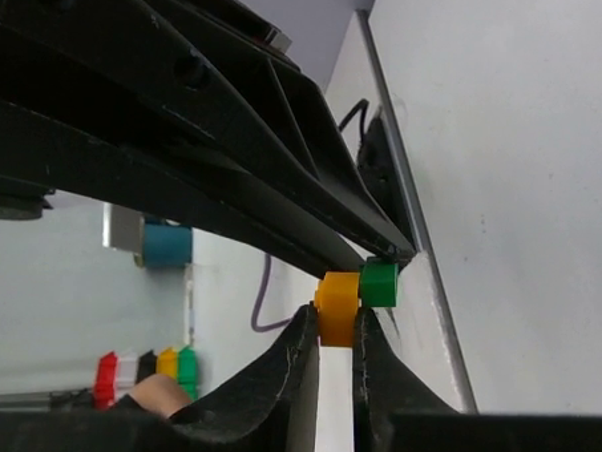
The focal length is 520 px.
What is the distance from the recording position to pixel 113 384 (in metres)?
2.163

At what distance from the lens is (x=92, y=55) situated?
0.426ft

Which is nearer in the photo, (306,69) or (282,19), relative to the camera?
(282,19)

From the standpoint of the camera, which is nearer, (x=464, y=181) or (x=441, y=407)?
(x=441, y=407)

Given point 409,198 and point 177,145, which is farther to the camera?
point 409,198

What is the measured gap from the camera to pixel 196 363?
7.991 ft

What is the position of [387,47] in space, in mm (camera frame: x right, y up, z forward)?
(105, 216, 632)

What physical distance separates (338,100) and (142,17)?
686 mm

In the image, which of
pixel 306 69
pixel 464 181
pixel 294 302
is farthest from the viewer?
pixel 294 302

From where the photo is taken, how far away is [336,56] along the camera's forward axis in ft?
2.625

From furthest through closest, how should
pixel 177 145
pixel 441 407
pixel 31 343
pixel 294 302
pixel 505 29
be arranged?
pixel 31 343
pixel 294 302
pixel 505 29
pixel 177 145
pixel 441 407

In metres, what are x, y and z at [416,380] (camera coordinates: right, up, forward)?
(0.020, -0.027, 0.088)

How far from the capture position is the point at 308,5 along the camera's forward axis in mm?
732

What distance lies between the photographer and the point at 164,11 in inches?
5.85

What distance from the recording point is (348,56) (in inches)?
29.56

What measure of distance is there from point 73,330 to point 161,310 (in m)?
0.405

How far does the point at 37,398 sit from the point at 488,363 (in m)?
2.299

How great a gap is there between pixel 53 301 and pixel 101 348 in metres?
0.342

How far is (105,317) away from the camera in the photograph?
2623 millimetres

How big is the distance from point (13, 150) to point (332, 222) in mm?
83

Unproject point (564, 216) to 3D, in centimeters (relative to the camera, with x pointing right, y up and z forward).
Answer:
(16.8, 0.7, 31.8)

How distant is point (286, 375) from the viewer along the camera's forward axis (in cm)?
9.2

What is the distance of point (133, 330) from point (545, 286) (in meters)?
2.529
